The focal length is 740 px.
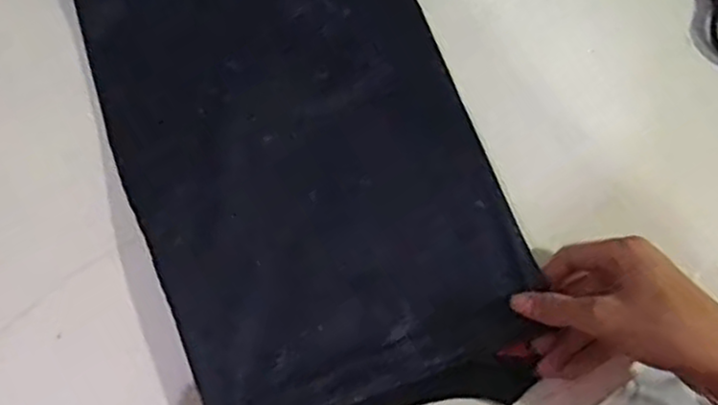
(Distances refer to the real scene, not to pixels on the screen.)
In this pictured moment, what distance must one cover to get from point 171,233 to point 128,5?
169 mm

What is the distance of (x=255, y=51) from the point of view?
0.523 metres

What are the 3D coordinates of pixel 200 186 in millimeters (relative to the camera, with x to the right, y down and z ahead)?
(-109, -11, 502)

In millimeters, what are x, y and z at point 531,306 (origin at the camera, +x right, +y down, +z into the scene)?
(107, 64, 468)

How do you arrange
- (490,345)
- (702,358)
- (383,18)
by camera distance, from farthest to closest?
(383,18) > (490,345) > (702,358)

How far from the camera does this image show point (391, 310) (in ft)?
1.599

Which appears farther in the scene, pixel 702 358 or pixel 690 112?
pixel 690 112

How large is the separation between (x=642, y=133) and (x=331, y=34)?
231 millimetres

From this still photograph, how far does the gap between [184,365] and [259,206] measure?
0.374 ft

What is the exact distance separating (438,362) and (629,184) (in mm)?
181

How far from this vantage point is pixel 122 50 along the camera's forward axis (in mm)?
513

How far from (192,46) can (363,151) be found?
0.145m

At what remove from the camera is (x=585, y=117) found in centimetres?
52.7

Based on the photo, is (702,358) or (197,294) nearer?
(702,358)

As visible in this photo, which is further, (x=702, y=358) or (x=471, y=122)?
(x=471, y=122)

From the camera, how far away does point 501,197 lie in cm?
49.1

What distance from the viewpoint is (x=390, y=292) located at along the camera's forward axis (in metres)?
0.490

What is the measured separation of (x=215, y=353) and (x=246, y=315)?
3.1cm

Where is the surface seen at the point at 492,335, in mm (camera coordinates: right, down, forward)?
(84, 83, 477)

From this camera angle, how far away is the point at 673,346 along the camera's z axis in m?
0.416

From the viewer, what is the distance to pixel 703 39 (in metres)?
0.540

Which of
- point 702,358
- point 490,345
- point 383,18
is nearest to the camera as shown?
point 702,358

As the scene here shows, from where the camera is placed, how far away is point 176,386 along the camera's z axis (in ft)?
1.544
